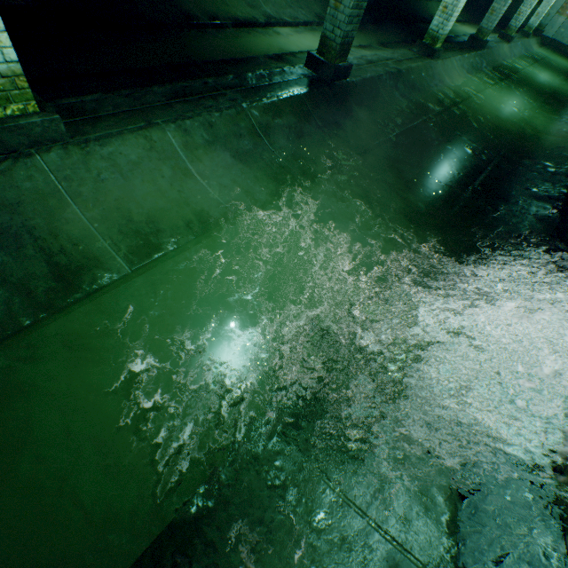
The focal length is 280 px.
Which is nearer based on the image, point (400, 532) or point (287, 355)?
point (400, 532)

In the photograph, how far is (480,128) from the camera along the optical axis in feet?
23.4

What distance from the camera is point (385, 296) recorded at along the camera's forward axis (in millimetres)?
3002

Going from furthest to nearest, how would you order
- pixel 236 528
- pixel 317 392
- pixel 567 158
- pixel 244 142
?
pixel 567 158 > pixel 244 142 > pixel 317 392 > pixel 236 528

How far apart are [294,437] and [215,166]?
3027 mm

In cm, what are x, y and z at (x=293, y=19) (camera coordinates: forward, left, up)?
(823, -27, 768)

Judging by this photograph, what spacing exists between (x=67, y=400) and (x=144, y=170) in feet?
7.36

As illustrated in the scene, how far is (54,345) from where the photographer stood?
2.12 m

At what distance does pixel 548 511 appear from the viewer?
4.41ft

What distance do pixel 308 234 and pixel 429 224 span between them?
2015 mm

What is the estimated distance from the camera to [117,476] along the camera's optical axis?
179cm

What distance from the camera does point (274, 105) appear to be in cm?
420

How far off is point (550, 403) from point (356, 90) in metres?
5.82

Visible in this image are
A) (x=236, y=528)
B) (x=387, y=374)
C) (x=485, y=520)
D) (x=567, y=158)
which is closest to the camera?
(x=485, y=520)

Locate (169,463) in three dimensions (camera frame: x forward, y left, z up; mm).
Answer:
(1887, 758, -1194)

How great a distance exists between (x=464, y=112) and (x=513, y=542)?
9311 millimetres

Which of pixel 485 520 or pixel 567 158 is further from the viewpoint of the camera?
pixel 567 158

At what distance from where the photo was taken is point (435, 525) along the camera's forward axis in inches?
66.4

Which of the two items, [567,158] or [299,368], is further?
[567,158]

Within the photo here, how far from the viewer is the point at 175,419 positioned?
2035mm

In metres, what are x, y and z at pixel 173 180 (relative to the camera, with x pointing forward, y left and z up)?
(3.12, 1.21, 1.13)

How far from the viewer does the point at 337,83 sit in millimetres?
5191

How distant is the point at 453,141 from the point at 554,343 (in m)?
5.75
